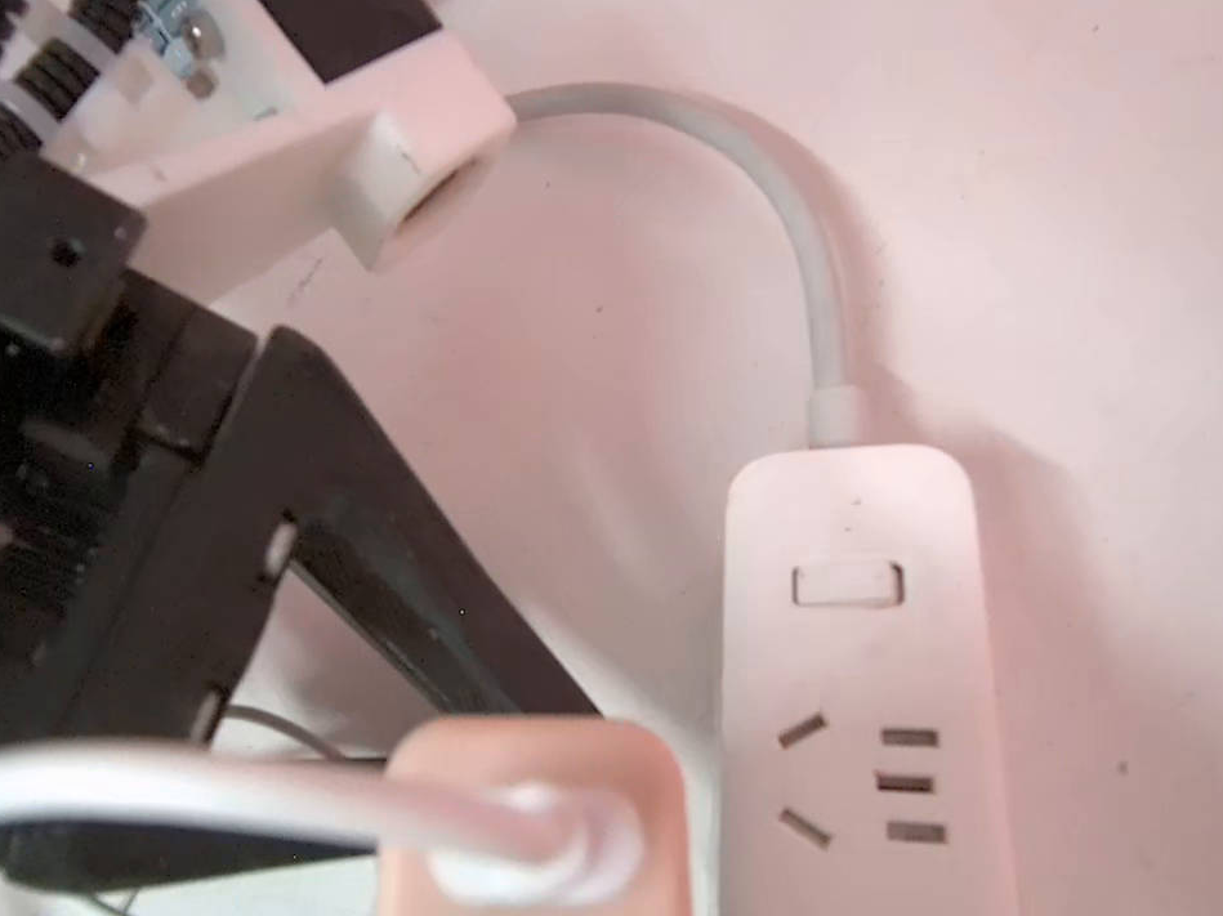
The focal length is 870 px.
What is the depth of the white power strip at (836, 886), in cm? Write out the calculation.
Physical size: about 4.1 cm
Opposite edges: (719, 899), (1013, 869)
Size in the image = sqrt((1013 - 719)^2 + (899 - 869)^2) = 296 px
Distance = focal length * physical size / size in the image = 870 * 4.1 / 296 = 12.1 cm
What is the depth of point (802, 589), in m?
0.144
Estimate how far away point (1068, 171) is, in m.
0.191
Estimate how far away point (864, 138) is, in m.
0.214
